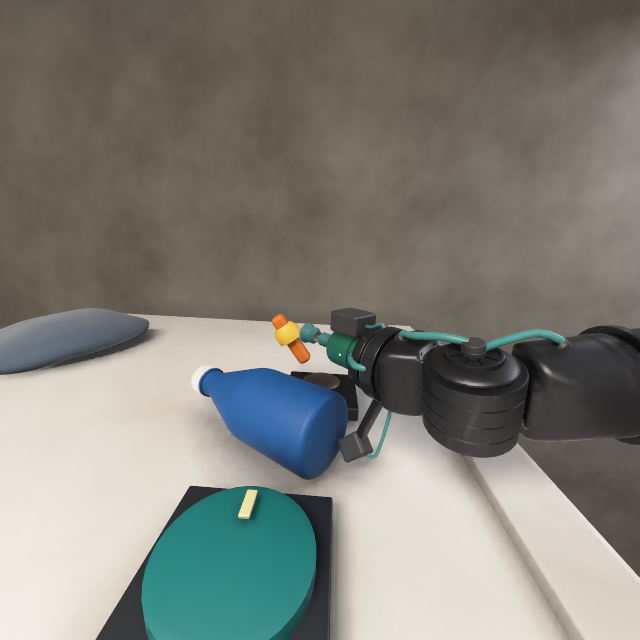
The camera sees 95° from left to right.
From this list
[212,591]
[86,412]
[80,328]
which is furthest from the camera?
[80,328]

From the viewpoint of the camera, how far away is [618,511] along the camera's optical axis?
0.991 meters

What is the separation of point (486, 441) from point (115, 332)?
2.037ft

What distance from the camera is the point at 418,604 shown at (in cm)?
18.7

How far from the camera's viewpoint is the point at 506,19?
0.681 m

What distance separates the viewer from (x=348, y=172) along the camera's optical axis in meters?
0.781

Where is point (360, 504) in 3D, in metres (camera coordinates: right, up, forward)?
(0.035, -0.161, 0.257)

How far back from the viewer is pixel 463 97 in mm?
724

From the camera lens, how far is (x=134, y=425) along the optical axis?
35.1 centimetres

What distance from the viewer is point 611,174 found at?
2.449ft

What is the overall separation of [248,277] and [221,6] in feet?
2.133

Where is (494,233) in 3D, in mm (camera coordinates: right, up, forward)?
(474, 235, 797)

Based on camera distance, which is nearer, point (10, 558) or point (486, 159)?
point (10, 558)

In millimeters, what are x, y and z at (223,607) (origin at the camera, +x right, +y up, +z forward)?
(-50, -148, 151)

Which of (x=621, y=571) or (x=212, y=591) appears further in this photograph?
(x=621, y=571)

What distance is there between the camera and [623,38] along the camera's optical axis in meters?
0.677

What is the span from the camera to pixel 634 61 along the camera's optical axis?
68.6cm

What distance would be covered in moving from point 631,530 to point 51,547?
159.3 cm

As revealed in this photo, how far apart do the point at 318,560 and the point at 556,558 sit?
0.543 ft

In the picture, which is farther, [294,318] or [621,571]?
[294,318]

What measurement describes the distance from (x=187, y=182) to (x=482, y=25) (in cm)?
81.7

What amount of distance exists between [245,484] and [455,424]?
19.5 centimetres

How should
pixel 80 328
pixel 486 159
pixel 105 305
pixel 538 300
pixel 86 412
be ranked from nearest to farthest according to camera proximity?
pixel 86 412 < pixel 80 328 < pixel 486 159 < pixel 538 300 < pixel 105 305
